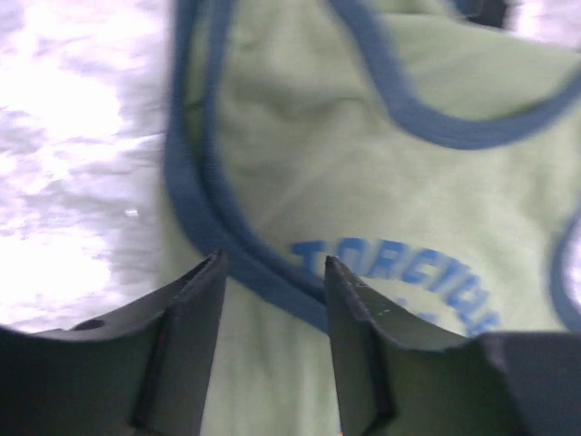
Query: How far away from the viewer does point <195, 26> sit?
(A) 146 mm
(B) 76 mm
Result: A
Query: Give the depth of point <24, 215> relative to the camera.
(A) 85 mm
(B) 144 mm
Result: B
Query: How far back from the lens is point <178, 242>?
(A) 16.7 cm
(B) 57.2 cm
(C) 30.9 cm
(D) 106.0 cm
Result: A
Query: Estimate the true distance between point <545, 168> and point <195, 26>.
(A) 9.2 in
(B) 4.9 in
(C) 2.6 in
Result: A
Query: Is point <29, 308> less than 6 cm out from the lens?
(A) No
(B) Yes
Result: A
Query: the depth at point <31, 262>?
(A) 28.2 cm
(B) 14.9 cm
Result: B
